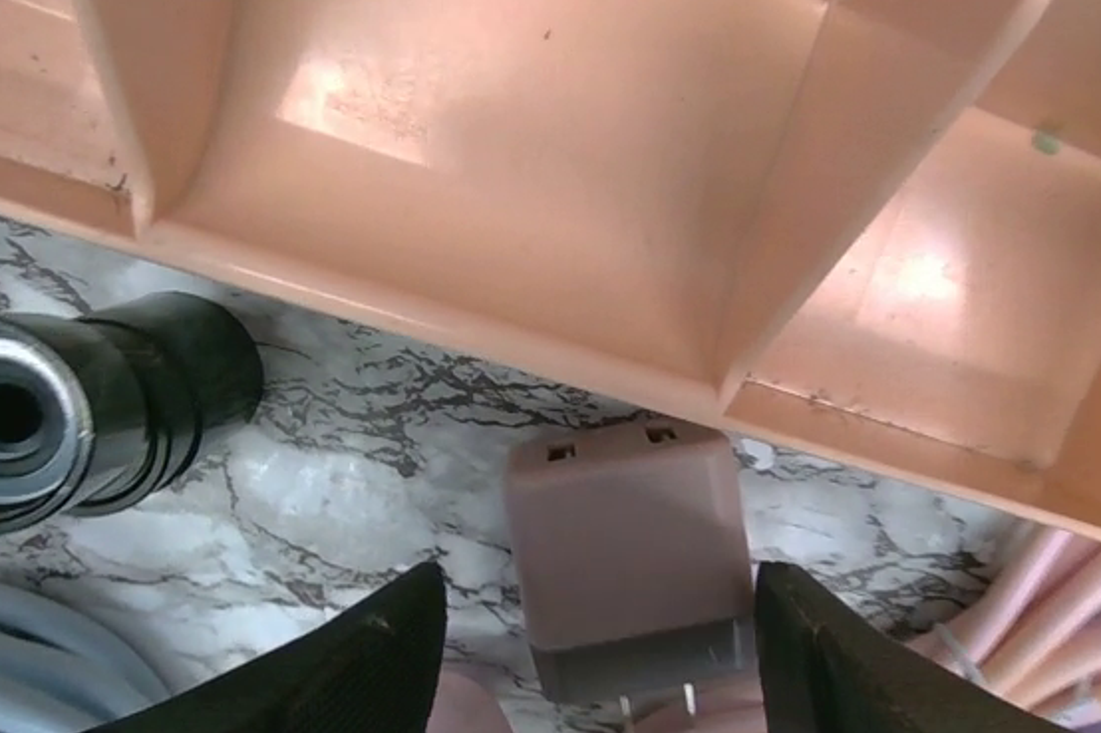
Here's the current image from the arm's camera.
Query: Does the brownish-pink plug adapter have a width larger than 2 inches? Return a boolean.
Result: false
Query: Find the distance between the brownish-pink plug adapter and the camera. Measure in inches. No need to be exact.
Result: about 6 inches
